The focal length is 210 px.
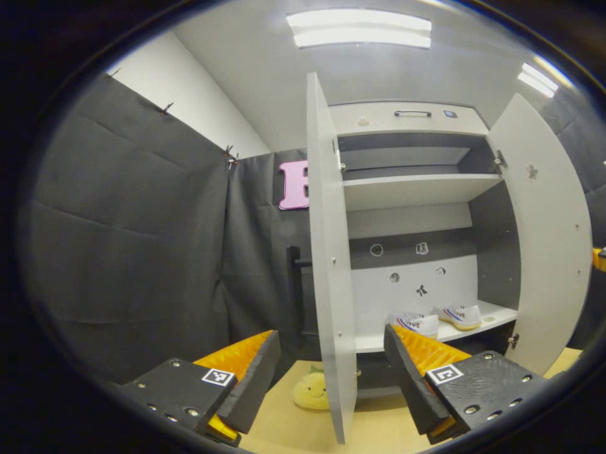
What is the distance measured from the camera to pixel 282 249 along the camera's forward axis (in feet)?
3.252

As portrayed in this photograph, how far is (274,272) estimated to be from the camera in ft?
3.171

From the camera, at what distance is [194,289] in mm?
814

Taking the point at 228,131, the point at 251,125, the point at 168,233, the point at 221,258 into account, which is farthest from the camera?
the point at 251,125

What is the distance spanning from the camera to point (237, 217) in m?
1.115

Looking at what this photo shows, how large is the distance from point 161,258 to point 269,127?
7.426ft

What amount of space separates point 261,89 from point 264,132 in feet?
2.580

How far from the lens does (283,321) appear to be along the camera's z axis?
883 mm

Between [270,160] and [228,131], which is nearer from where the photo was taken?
[270,160]

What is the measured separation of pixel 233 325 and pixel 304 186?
3.058 feet

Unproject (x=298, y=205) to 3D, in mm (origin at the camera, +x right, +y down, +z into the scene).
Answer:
(-22, -123, 1031)

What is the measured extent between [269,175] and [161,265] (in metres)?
0.807

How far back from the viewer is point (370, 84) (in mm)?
1463

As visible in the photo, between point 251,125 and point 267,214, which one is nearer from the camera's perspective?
point 267,214

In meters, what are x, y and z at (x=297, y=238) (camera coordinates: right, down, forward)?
(-0.027, 0.061, 0.987)

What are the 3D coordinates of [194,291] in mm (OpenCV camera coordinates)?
(-526, 335, 813)

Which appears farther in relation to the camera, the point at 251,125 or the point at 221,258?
the point at 251,125

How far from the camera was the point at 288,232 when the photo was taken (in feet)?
3.311

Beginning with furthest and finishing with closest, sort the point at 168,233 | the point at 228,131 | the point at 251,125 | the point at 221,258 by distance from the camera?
the point at 251,125, the point at 228,131, the point at 221,258, the point at 168,233

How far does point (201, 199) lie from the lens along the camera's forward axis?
3.283ft

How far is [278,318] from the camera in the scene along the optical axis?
0.893m

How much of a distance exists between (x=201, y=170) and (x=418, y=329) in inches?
48.58

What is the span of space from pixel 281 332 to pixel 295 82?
2.354 meters
